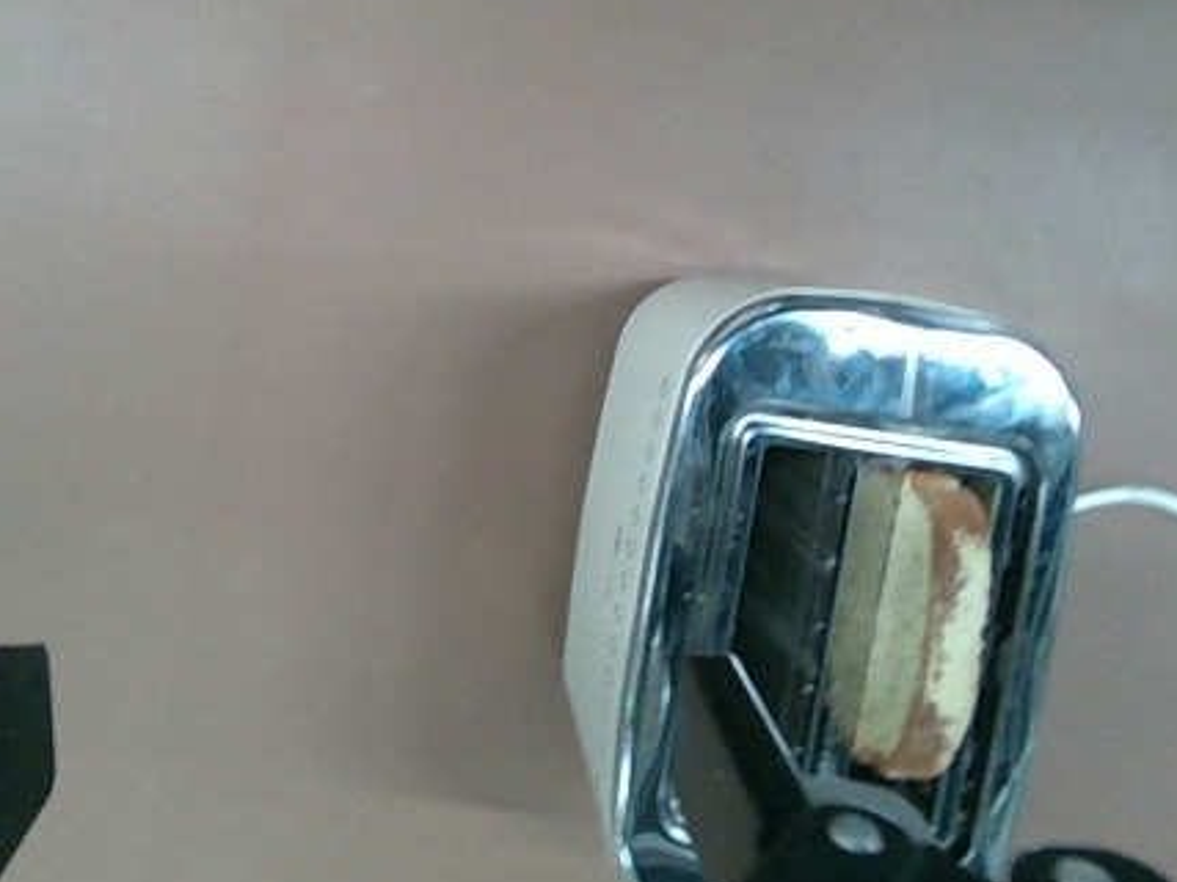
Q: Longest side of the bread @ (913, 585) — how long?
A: 4.5 in.
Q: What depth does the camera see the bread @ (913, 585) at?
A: 15.0 in.
